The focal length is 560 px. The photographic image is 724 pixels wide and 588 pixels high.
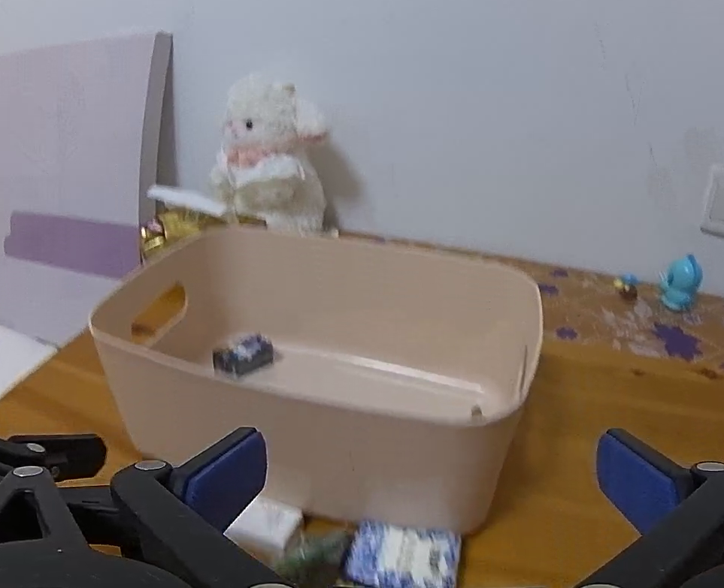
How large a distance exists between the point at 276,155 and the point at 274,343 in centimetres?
25.6

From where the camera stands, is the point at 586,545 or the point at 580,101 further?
the point at 580,101

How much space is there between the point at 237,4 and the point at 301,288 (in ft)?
1.496

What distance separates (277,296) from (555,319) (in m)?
0.290

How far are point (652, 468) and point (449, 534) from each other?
231 millimetres

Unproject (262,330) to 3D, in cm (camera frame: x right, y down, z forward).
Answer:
(-9.1, 3.3, 50.7)

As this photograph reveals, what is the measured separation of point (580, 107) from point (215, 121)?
19.64 inches

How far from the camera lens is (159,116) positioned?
2.475 feet

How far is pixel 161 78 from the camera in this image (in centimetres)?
73.6

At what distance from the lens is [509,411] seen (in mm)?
264

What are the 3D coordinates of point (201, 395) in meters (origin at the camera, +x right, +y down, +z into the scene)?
(-0.090, 0.055, 0.300)

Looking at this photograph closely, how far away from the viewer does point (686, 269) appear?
565 millimetres

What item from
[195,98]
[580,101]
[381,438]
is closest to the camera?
[381,438]

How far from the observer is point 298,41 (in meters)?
0.679

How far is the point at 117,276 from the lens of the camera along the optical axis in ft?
2.645

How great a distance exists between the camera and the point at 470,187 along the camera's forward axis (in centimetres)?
69.3

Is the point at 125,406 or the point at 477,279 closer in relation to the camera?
the point at 125,406

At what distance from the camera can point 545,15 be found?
1.866ft

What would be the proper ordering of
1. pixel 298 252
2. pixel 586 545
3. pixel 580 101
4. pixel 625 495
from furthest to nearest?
pixel 580 101, pixel 298 252, pixel 586 545, pixel 625 495

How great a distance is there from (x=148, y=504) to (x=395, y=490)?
0.760 ft

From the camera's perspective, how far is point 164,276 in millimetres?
425

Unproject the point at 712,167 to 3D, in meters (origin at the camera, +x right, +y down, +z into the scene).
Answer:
(0.419, -0.158, 0.572)

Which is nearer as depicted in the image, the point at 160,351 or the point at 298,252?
the point at 160,351
